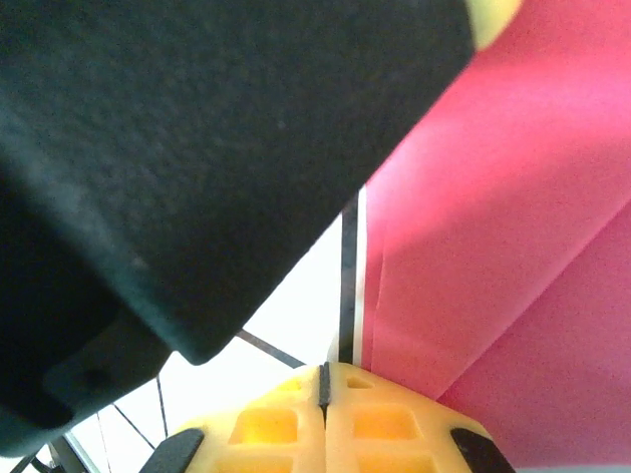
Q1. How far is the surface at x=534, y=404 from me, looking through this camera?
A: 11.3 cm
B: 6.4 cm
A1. B: 6.4 cm

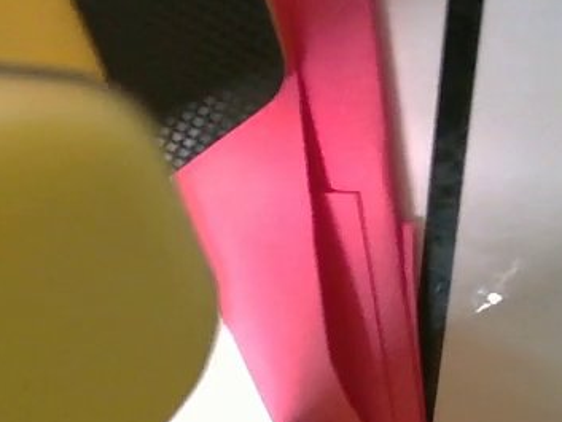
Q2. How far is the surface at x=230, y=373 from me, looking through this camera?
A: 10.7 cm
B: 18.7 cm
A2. A: 10.7 cm

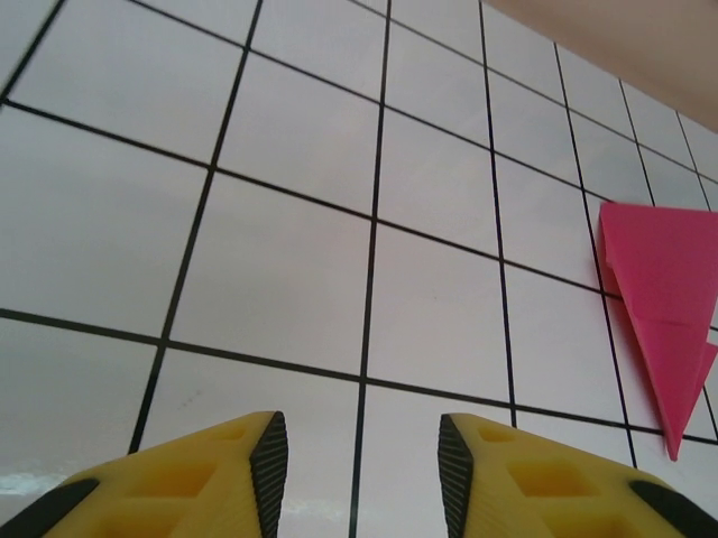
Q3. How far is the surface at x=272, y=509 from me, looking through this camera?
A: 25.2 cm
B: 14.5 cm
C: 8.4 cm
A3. C: 8.4 cm

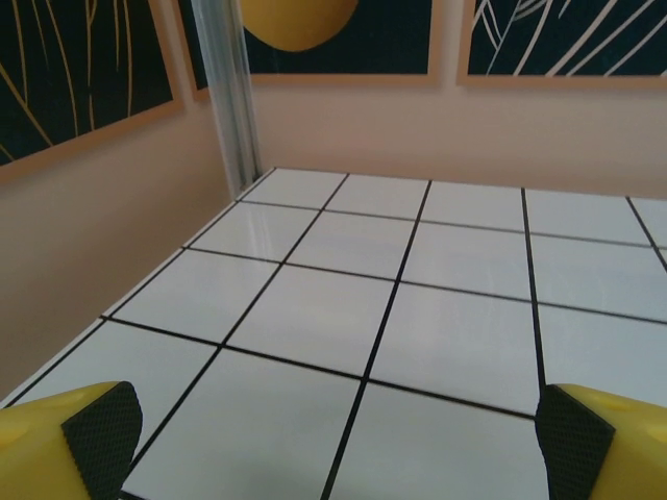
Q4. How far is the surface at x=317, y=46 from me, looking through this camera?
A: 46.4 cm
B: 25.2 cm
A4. A: 46.4 cm

